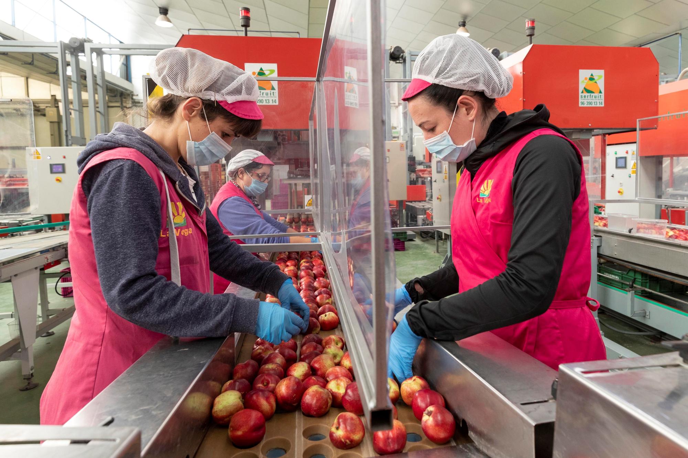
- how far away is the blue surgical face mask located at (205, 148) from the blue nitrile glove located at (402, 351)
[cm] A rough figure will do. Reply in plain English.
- approx 74 centimeters
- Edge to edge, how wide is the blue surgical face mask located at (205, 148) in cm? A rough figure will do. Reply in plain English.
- Maybe 15 centimeters.
